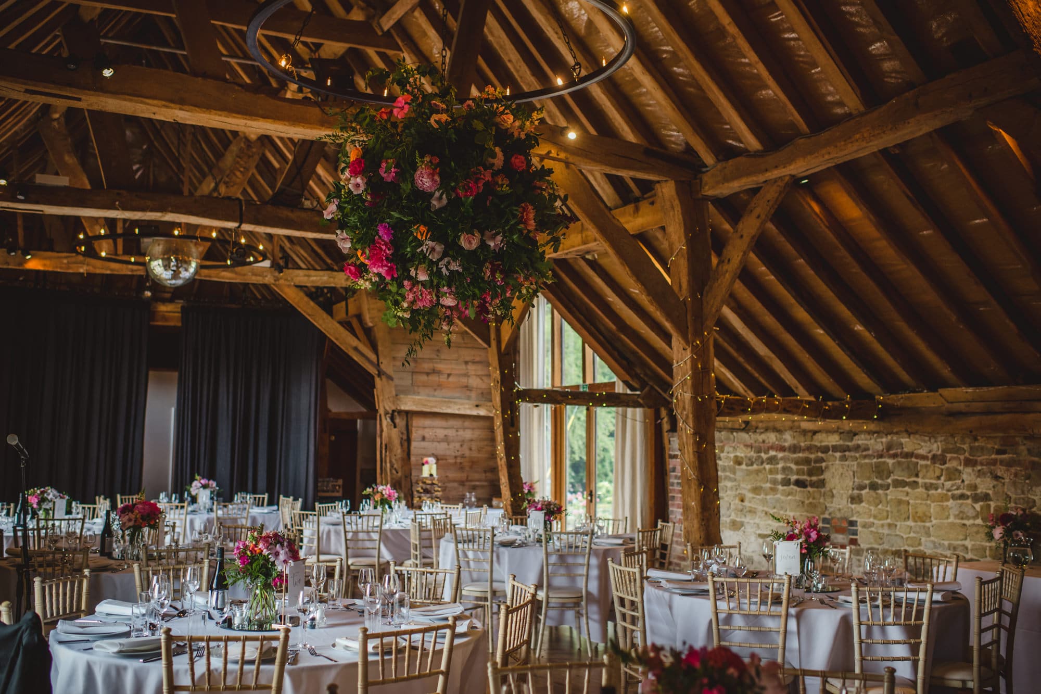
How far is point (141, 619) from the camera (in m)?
3.57
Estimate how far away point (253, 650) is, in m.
3.24
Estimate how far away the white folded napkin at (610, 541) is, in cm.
744.1
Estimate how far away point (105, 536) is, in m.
6.19
